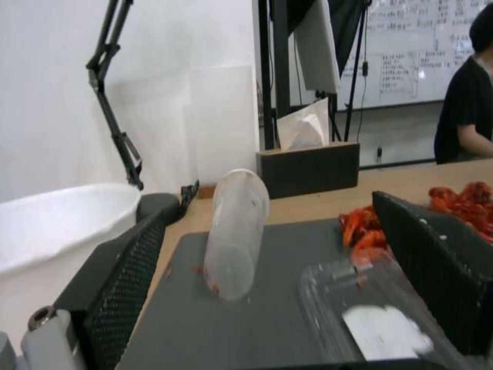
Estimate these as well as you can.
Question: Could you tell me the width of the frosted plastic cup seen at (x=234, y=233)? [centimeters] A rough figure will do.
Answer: 7 centimeters

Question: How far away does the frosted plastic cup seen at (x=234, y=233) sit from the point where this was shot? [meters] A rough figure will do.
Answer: 0.29 meters

